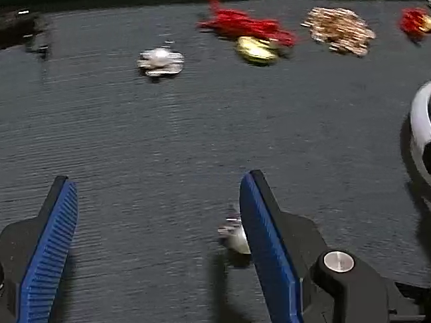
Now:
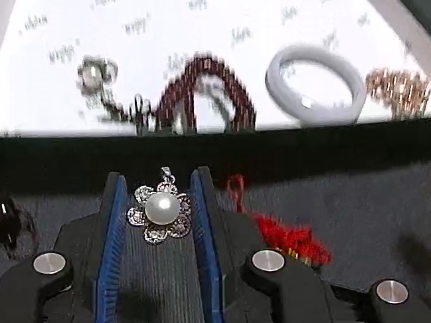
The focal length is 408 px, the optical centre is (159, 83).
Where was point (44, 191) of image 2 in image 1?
[57, 8]
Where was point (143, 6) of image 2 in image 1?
out of view
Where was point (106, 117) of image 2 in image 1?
out of view
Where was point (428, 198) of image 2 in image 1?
[390, 23]
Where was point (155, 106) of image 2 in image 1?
out of view
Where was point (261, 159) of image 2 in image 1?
out of view
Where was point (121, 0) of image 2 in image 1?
out of view
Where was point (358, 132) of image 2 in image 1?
out of view
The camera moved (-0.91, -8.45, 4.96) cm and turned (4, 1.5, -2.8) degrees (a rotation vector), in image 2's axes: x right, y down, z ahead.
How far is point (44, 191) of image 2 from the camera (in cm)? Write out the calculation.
In image 1: (57, 8)
Lens distortion: too large to triangulate
Estimated depth ≈ 19.0 cm
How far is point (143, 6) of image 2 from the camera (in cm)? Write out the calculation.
In image 1: out of view, so can't triangulate
Estimated depth ≈ 31.1 cm
